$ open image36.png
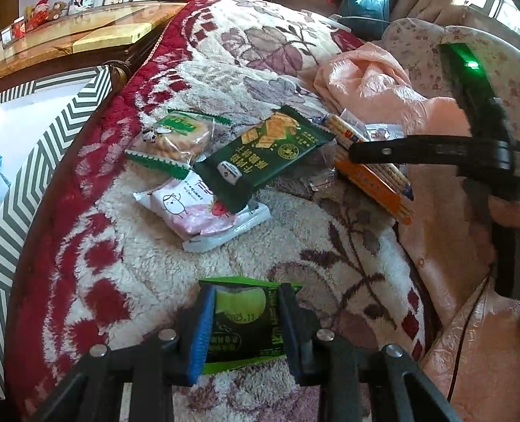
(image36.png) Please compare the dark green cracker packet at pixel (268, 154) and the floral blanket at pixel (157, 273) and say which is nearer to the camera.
The floral blanket.
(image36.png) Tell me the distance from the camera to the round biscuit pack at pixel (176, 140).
Approximately 6.0 in.
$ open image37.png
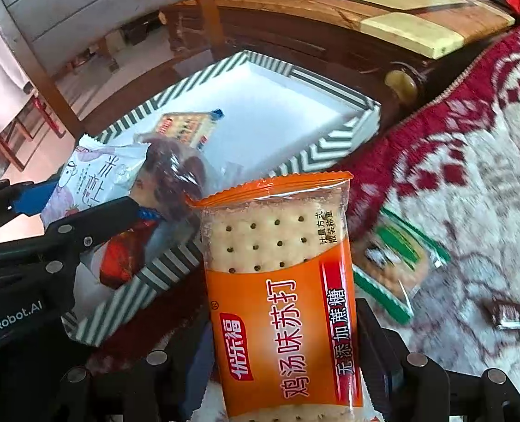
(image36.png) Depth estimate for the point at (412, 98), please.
Approximately 10.9 in.
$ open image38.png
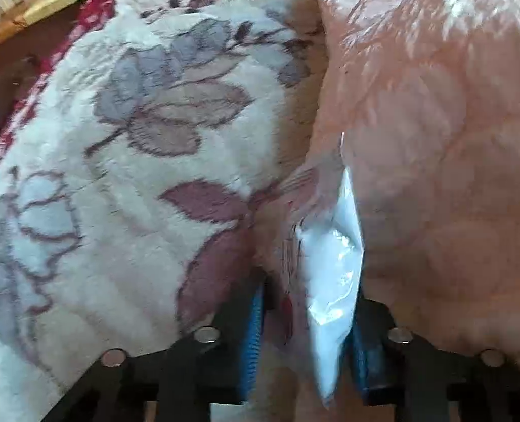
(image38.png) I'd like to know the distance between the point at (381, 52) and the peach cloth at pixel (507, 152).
Approximately 2.5 in.
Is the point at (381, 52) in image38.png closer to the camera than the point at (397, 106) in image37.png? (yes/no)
Yes.
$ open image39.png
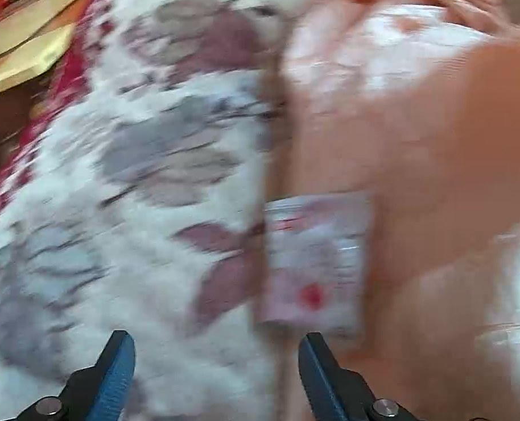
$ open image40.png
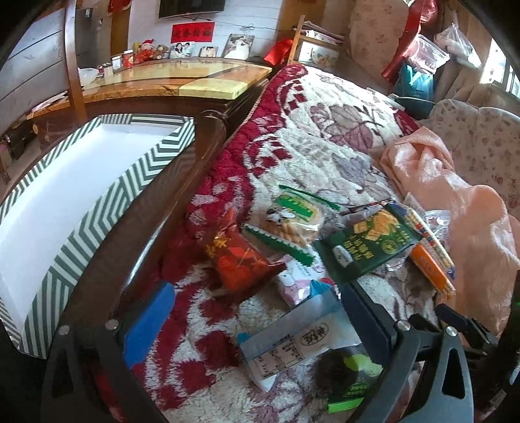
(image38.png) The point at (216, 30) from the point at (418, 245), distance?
Approximately 8.4 in.
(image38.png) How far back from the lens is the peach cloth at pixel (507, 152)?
Approximately 2.2 in.
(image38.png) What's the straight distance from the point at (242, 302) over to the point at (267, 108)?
Approximately 4.7 in.
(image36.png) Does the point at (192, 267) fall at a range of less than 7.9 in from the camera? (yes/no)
Yes.
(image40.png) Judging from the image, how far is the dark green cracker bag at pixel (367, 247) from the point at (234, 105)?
Approximately 22.6 in.
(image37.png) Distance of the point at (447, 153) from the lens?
Approximately 9.8 in.
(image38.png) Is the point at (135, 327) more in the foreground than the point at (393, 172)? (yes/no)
No.
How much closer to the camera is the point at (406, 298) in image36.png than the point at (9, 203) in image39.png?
3.1 in.
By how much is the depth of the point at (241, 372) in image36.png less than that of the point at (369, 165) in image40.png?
9.2 in.
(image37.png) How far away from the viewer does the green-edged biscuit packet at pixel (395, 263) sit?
Approximately 6.3 in.
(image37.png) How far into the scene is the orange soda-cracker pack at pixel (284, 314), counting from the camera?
Approximately 3.8 in.
